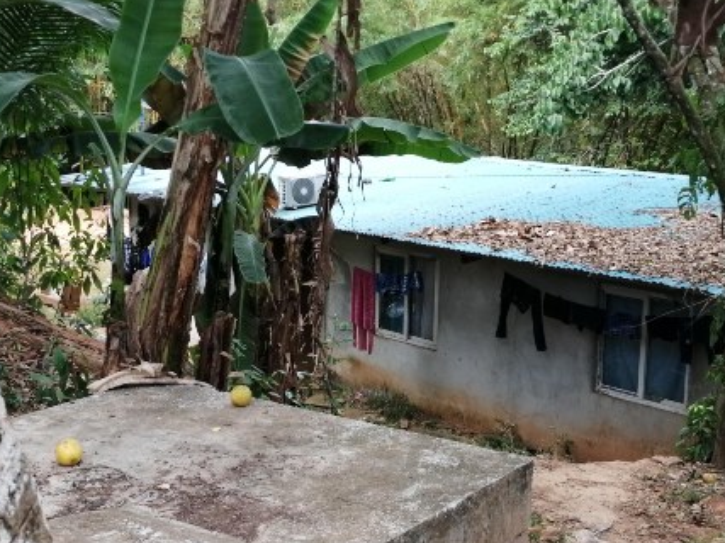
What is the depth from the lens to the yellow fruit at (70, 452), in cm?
406.6
